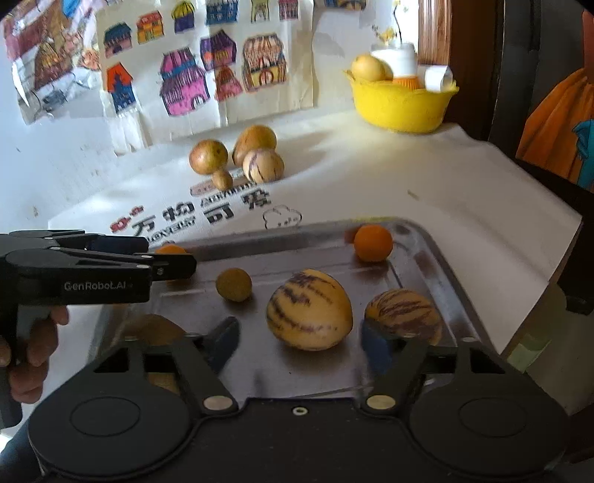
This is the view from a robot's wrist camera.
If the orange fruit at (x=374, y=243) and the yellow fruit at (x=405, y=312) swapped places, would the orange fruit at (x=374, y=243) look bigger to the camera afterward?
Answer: Yes.
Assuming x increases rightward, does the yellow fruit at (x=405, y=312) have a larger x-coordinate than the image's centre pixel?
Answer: Yes.
